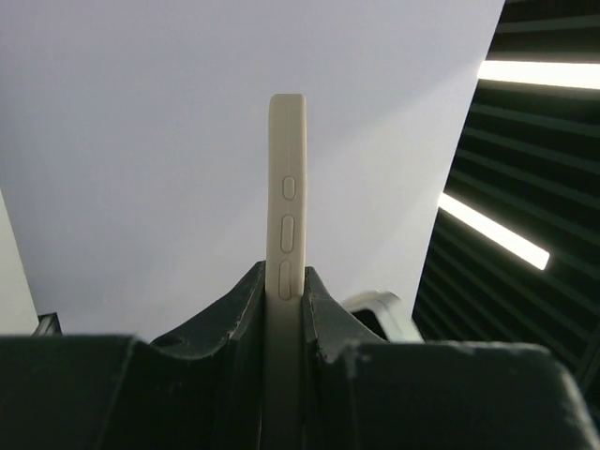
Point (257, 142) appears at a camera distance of 0.74 m.
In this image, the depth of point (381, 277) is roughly 1.03 m.
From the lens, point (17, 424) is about 0.03 m away.
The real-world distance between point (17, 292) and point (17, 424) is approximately 0.73 m.
